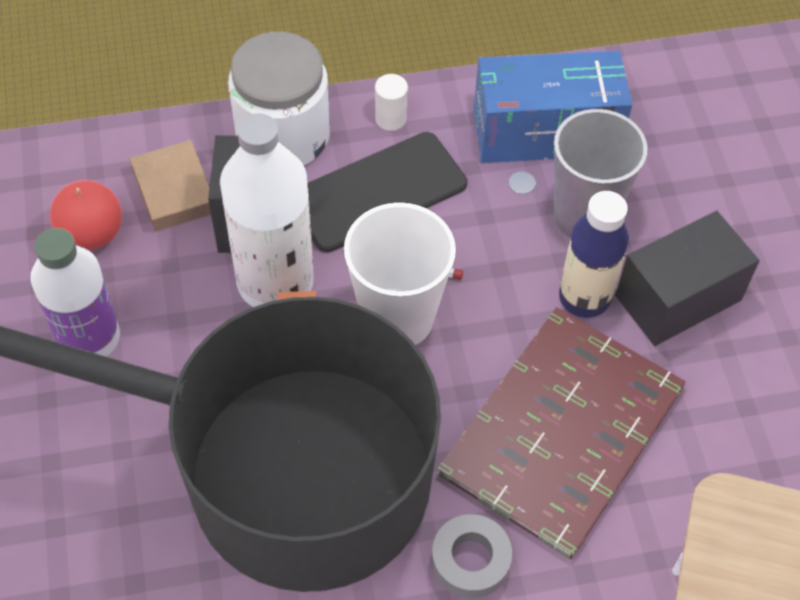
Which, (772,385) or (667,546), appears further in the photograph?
(772,385)

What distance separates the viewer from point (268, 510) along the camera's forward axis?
105.6 centimetres

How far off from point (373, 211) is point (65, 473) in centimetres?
32.7

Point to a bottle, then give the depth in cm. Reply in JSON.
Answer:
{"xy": [73, 294], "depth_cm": 104.1}

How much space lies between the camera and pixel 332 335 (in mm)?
1070

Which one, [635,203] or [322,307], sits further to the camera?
[635,203]

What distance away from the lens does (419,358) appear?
39.61 inches

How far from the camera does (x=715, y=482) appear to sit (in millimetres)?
910

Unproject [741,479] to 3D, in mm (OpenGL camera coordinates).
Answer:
(234, -123, -911)

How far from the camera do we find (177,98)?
2354mm

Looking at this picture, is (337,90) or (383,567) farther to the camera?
(337,90)

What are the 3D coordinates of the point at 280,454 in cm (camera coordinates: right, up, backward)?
(-9.7, -12.6, -108.2)

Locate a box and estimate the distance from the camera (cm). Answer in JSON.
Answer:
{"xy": [685, 277], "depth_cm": 110.3}

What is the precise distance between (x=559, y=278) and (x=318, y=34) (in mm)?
1374

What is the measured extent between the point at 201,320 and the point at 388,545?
277 millimetres

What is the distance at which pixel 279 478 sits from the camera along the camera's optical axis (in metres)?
1.071

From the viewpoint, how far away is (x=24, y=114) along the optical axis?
7.642ft

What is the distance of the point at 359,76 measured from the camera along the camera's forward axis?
2387 millimetres

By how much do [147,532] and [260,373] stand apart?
6.20 inches
